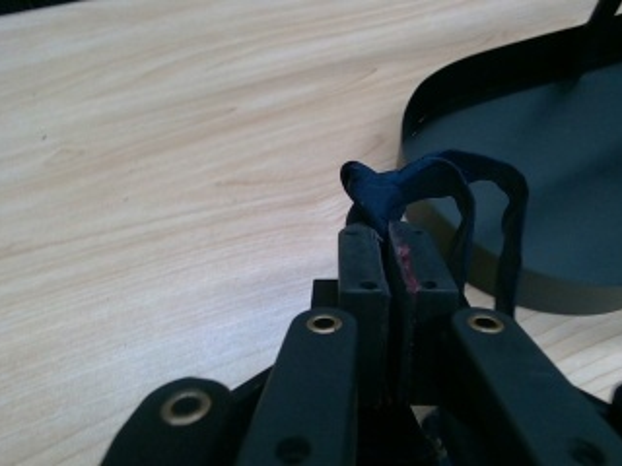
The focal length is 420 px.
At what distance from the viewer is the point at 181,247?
211mm

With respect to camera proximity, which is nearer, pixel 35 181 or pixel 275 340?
pixel 275 340

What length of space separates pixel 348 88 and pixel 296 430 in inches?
9.91

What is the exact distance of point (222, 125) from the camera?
0.849 feet

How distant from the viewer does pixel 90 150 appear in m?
0.253

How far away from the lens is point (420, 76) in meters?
0.275

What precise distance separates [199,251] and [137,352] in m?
0.053

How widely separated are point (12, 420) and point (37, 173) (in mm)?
134

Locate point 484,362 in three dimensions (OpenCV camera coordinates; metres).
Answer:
(0.026, 0.019, 0.061)

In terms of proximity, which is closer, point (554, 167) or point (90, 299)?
point (90, 299)

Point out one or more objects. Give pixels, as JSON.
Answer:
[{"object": "dark blue elastic band", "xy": [411, 179]}]

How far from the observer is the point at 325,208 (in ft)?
0.718

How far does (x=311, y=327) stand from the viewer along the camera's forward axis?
2.83 inches

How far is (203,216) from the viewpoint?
8.70 inches

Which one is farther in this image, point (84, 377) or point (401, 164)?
point (401, 164)

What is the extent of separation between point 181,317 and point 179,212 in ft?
0.194

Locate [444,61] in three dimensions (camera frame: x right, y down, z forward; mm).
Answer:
(91, -118, 283)

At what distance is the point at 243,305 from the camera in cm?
19.2
